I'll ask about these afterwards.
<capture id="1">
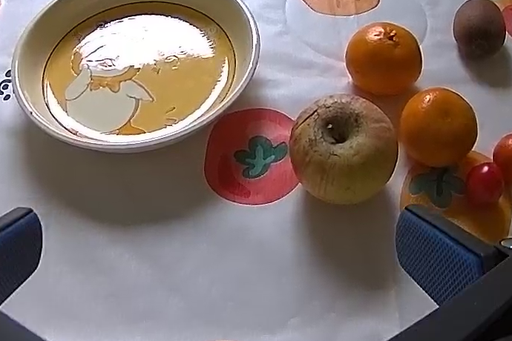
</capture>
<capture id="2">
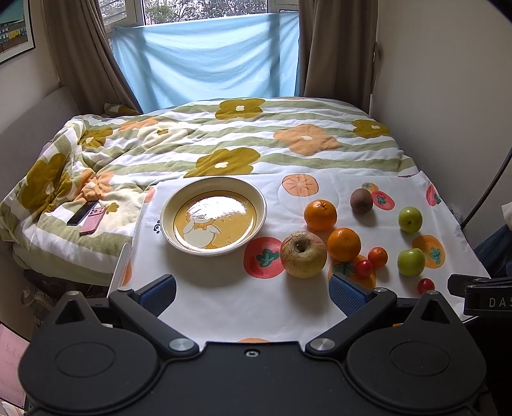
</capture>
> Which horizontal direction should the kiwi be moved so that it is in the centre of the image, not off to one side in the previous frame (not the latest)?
left
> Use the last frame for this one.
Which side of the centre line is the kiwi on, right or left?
right
